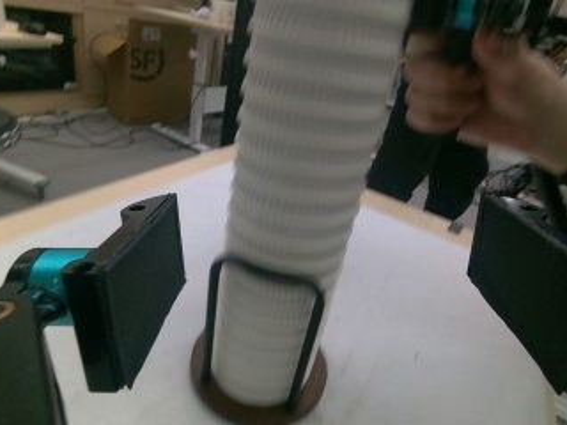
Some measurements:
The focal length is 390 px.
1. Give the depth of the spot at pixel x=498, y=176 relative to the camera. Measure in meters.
2.788
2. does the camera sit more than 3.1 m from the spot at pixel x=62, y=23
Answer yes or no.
no
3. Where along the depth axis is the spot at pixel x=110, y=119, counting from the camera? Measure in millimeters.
2627
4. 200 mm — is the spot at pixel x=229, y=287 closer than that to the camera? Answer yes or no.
no
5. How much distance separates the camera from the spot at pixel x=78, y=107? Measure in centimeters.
263.7
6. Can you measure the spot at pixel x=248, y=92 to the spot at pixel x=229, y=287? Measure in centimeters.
11.6
